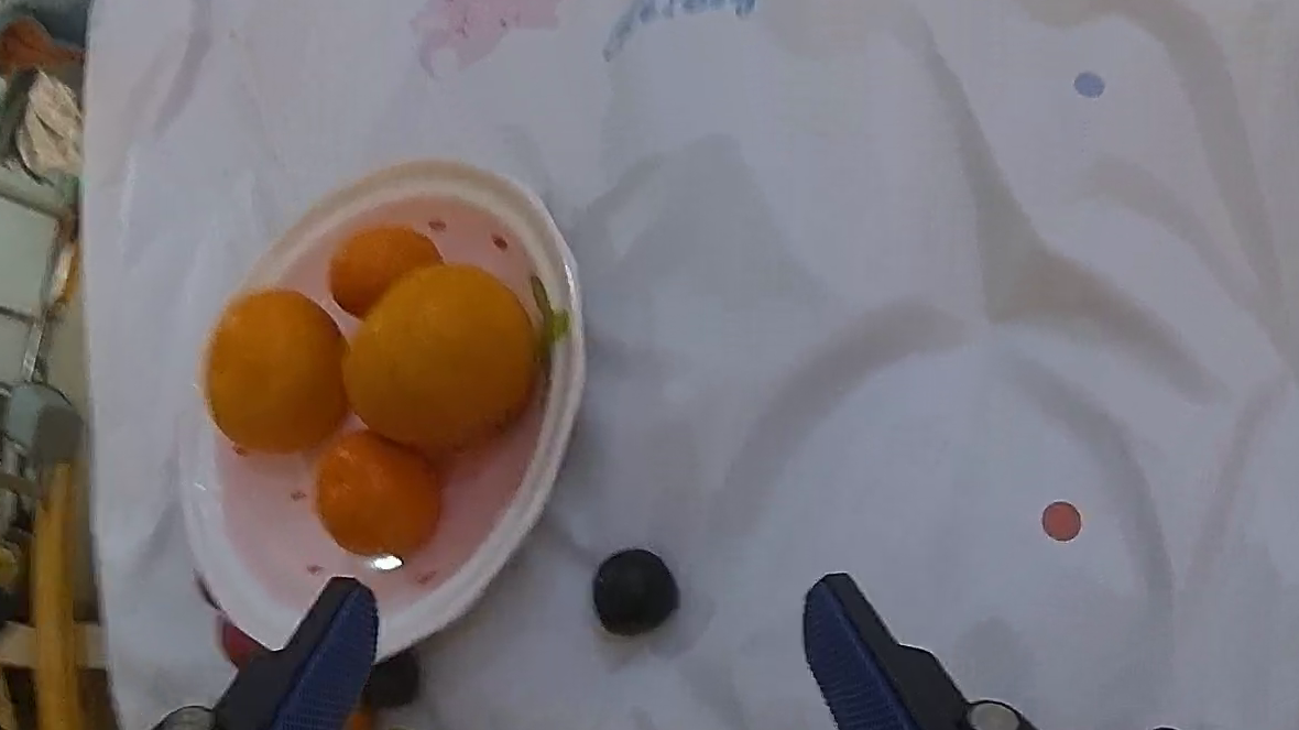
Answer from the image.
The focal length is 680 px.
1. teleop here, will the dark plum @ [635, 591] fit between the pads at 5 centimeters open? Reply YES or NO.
YES
